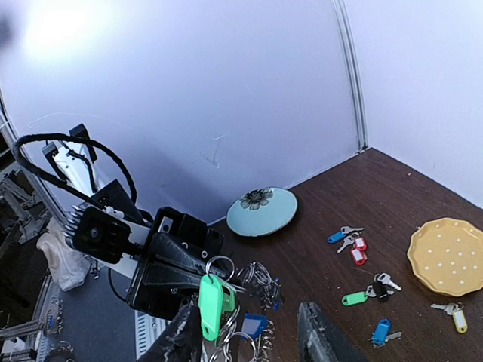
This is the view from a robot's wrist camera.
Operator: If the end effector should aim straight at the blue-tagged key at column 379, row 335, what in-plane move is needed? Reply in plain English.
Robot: Move 22cm right and 28cm down to align with the blue-tagged key at column 379, row 335.
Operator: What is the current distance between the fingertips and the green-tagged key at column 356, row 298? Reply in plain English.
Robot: 41cm, roughly.
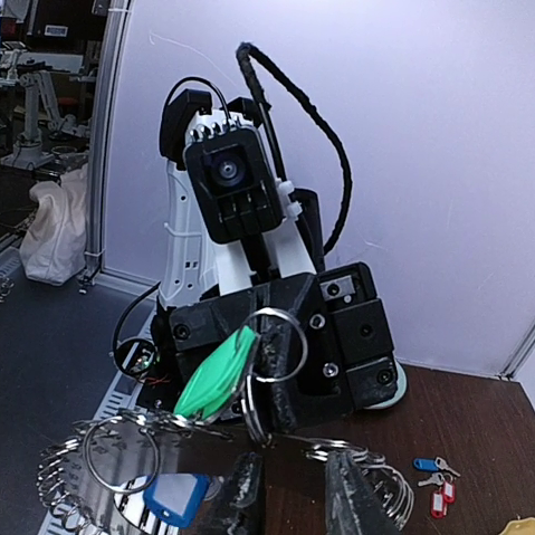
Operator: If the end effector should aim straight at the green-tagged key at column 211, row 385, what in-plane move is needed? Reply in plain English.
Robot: Move 2cm left and 2cm up to align with the green-tagged key at column 211, row 385.
